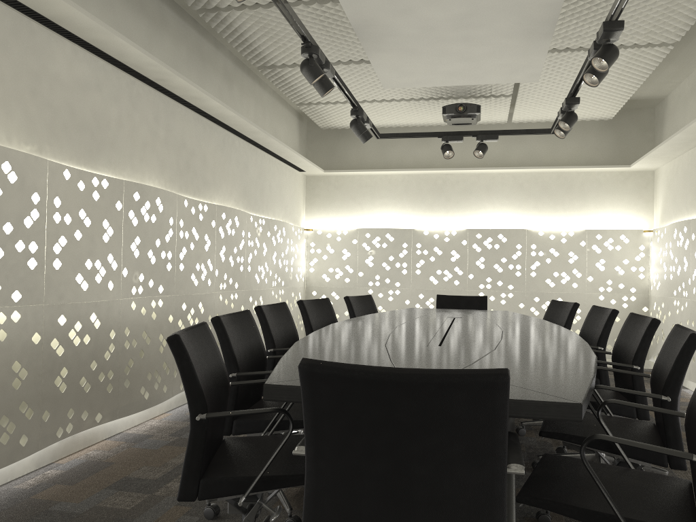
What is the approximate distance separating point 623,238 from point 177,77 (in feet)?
15.7

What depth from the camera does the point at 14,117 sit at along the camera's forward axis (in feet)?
8.51

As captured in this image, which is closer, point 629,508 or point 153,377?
point 629,508

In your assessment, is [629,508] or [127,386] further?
[127,386]

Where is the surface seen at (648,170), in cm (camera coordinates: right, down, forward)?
(308, -92, 617)

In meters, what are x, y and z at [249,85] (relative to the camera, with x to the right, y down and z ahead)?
(-0.85, -1.52, 5.20)

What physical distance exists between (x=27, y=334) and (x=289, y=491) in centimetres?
132

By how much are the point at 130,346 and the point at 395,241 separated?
3.68m

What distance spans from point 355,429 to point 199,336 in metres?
0.86

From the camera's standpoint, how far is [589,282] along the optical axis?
614 centimetres

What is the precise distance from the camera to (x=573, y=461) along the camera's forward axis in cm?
177

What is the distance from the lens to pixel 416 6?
9.06ft

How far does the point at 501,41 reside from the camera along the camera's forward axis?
10.3 feet

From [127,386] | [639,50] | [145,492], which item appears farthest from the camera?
[639,50]

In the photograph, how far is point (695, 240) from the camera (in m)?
4.78

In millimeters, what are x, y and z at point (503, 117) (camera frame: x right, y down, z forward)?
(1561, -1431, 6030)

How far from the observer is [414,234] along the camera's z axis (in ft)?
21.4

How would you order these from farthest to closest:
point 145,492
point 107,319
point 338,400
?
point 107,319, point 145,492, point 338,400

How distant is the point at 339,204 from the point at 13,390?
15.3ft

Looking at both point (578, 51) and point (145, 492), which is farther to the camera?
point (578, 51)

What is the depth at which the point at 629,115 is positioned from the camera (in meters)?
6.22

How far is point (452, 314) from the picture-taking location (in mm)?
4076

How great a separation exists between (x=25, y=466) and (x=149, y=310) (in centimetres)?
113
